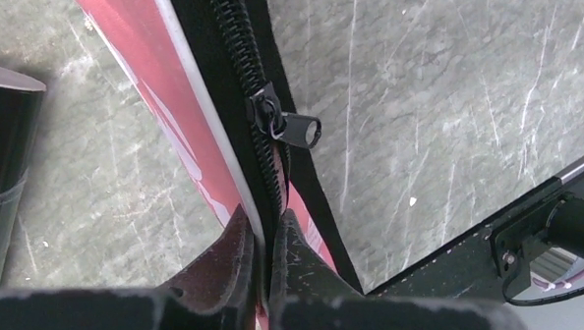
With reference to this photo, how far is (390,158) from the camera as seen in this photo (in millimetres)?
402

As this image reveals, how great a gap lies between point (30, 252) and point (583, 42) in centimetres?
56.5

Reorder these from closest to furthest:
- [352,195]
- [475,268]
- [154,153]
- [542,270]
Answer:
[154,153] → [352,195] → [475,268] → [542,270]

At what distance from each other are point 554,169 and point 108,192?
486 millimetres

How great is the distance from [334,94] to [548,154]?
29.3cm

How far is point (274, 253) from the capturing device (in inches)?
3.99

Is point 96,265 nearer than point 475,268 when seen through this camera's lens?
Yes

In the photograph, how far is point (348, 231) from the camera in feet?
1.34

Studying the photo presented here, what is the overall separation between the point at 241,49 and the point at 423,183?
36.5 cm

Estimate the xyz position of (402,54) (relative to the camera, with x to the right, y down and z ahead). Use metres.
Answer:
(0.098, -0.098, 0.375)

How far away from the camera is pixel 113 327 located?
0.107ft

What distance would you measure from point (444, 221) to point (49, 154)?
1.229 ft

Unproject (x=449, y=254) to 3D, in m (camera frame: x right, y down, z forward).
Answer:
(0.175, 0.100, 0.470)

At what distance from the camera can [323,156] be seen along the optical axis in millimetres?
374

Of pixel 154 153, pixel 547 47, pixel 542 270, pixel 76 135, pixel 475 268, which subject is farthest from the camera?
pixel 542 270

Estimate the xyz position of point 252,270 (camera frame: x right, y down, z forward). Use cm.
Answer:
(-0.8, 2.2, 8.9)

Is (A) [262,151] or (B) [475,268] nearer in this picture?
(A) [262,151]

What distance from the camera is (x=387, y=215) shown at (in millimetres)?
421

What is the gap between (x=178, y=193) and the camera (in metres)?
0.33

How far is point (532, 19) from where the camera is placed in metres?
0.42

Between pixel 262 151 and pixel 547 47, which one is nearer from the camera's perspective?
pixel 262 151

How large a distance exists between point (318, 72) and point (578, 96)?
0.33 metres

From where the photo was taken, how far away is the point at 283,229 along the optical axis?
0.12 metres
